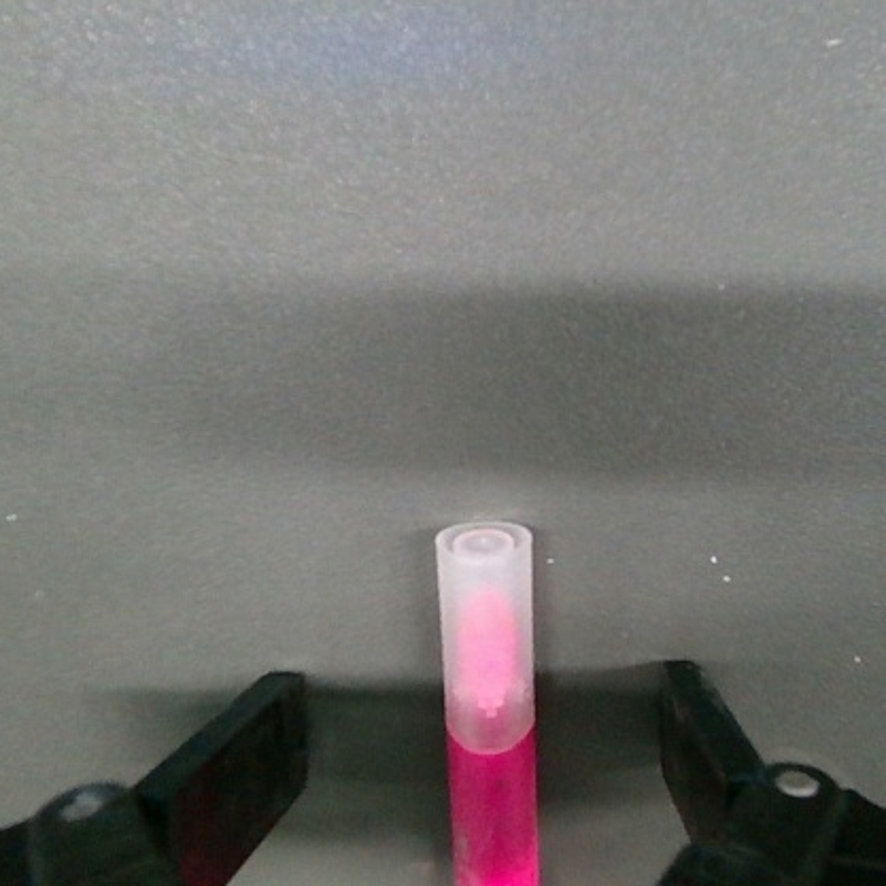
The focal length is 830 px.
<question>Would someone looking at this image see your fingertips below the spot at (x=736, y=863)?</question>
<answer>no</answer>
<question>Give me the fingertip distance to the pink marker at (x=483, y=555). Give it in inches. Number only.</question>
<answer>2.1</answer>
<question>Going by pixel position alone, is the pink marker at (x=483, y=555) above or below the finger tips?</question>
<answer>above</answer>
